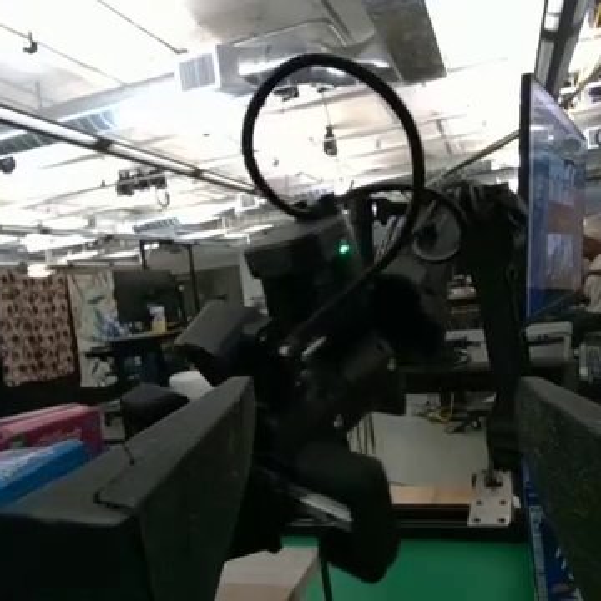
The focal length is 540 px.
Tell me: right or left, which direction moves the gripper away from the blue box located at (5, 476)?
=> Right.
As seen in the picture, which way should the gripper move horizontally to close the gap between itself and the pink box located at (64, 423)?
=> Left.
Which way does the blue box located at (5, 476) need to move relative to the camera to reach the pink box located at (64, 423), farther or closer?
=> Farther.
